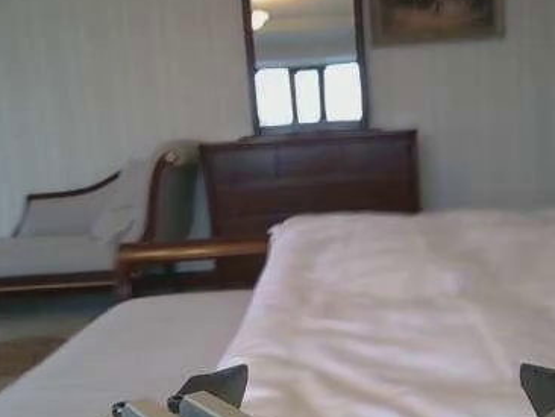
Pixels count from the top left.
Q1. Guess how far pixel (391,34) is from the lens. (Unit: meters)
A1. 3.536 meters

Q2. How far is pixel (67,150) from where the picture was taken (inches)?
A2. 149.9 inches

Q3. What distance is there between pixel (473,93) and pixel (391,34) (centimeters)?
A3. 60.5 centimeters

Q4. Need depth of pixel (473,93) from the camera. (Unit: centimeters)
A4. 353.6 centimeters

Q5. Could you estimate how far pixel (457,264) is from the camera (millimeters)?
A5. 961 millimeters

